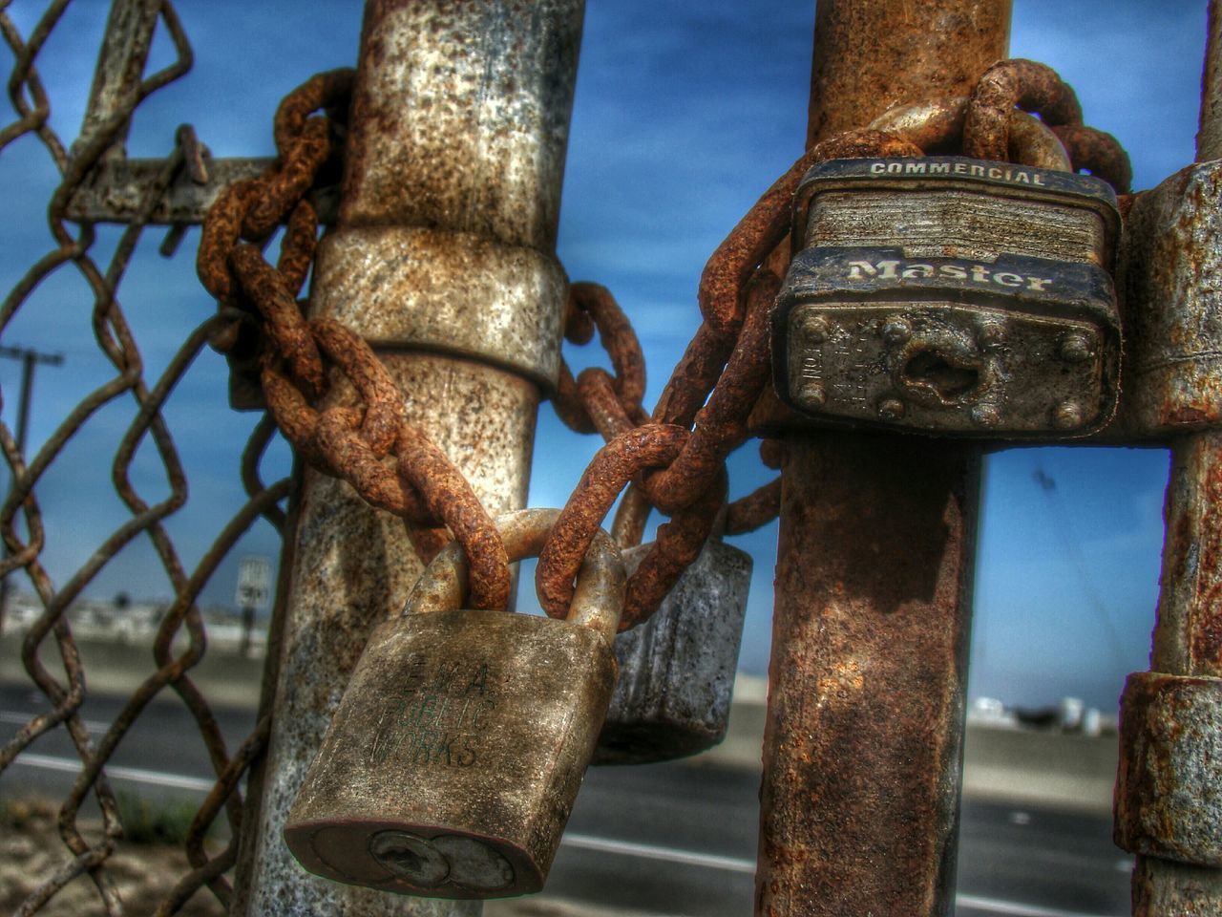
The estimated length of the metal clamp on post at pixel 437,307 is 6 centimeters.
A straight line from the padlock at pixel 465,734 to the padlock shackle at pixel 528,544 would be 5 centimeters long.
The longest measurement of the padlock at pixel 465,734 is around 8 centimeters.
